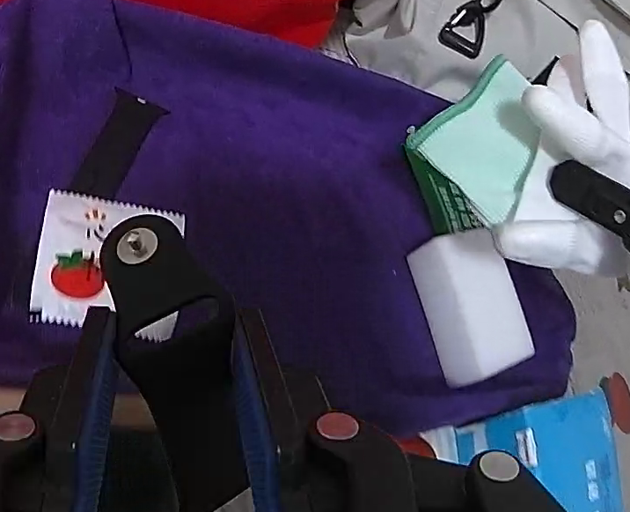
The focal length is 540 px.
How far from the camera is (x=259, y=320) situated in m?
0.116

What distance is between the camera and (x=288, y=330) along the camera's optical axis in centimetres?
25.7

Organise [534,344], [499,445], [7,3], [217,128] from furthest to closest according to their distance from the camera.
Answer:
[534,344] → [217,128] → [499,445] → [7,3]

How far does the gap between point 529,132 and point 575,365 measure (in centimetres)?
22.1

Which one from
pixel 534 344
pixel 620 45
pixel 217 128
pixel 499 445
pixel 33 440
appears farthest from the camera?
pixel 620 45

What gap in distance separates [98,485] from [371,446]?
45 mm

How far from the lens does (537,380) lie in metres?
0.295

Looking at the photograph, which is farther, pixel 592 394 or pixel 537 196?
pixel 592 394

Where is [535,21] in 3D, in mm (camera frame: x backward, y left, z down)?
(-342, -169, -157)

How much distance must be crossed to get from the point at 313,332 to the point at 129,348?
0.158 metres

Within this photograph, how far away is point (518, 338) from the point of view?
28.9 centimetres

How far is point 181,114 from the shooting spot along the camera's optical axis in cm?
27.8

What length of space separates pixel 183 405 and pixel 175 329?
0.058 ft

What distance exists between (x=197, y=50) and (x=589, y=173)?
0.704ft

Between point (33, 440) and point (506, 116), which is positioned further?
point (506, 116)

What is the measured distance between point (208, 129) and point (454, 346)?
0.177 metres

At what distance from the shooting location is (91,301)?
8.00 inches

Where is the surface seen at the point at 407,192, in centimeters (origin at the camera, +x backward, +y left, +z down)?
(-34.7, -6.1, -3.9)

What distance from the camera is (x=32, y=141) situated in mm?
222

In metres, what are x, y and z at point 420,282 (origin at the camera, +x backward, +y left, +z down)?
(-0.302, -0.060, 0.016)

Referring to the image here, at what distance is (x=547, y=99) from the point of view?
20.3 centimetres

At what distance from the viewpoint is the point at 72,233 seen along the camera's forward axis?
0.213 metres

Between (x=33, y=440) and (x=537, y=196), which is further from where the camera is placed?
(x=537, y=196)
